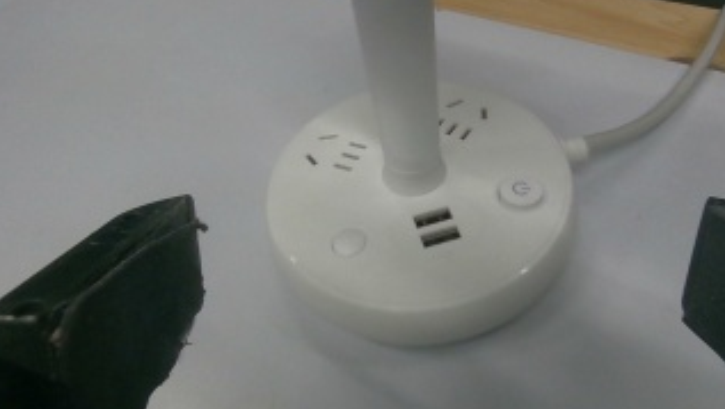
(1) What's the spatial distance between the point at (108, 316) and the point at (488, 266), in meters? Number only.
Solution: 0.118
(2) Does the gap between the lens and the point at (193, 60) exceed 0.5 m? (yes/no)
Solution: No.
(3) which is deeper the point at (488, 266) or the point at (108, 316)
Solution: point at (488, 266)
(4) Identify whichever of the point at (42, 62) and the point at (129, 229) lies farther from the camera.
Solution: point at (42, 62)
